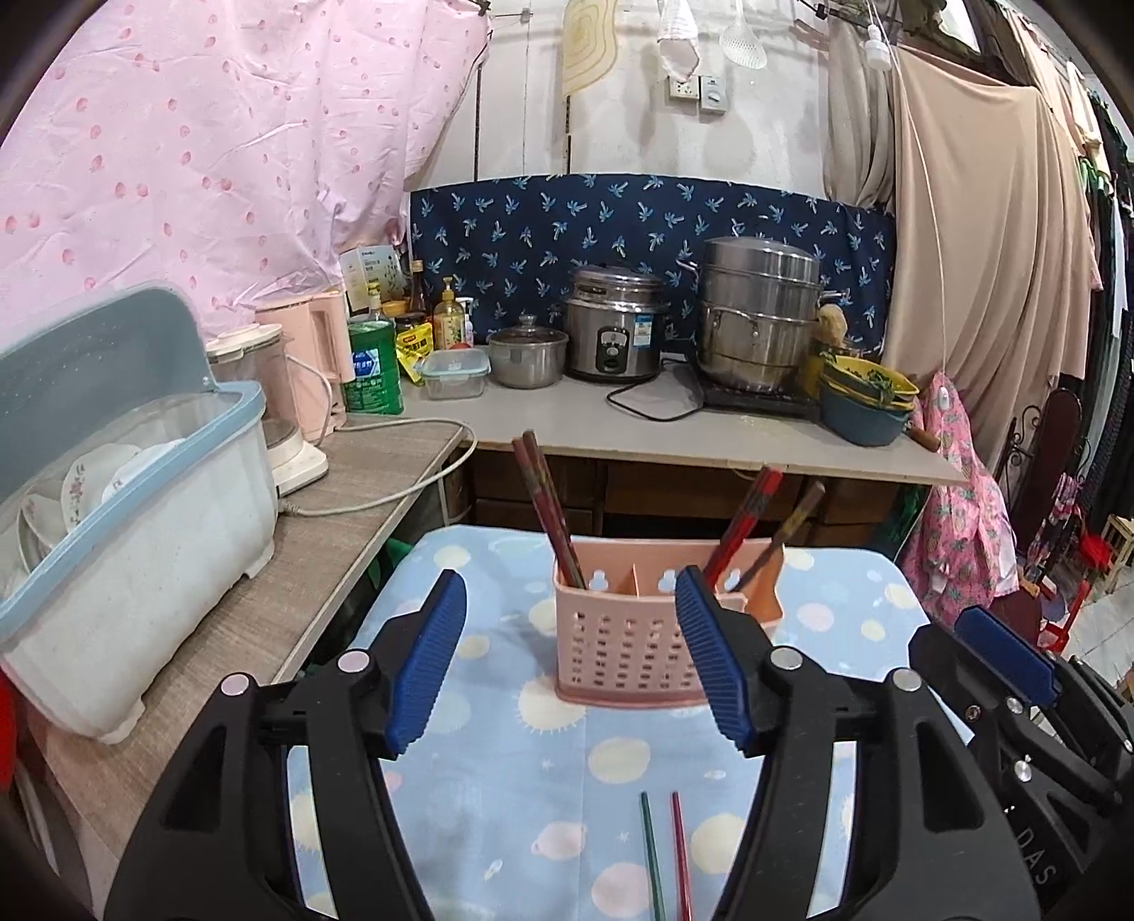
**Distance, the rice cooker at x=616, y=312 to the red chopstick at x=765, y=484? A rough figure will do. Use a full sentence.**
The distance separating the rice cooker at x=616, y=312 and the red chopstick at x=765, y=484 is roughly 70 centimetres.

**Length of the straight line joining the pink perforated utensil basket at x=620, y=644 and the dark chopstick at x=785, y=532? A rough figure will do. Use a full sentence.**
Measured in 3D, the distance from the pink perforated utensil basket at x=620, y=644 to the dark chopstick at x=785, y=532 is 15 centimetres.

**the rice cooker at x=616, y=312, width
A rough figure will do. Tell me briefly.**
In reality, the rice cooker at x=616, y=312 is 23 centimetres wide.

